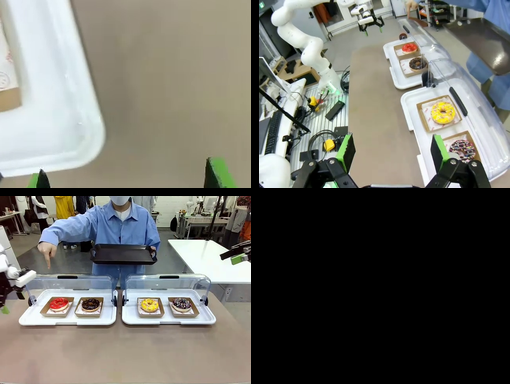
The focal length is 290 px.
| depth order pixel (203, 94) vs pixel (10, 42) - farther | Pixel (203, 94). |
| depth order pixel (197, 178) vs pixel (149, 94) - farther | Pixel (197, 178). |
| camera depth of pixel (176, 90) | 29.7 centimetres. |
